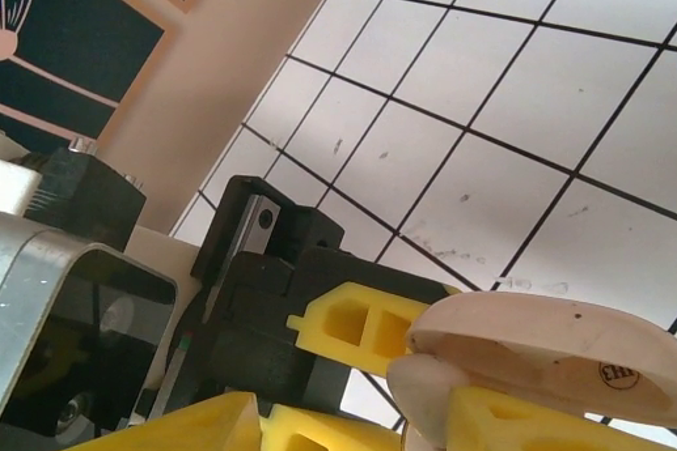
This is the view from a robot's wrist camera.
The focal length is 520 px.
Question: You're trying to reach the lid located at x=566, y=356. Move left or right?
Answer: Easy: right.

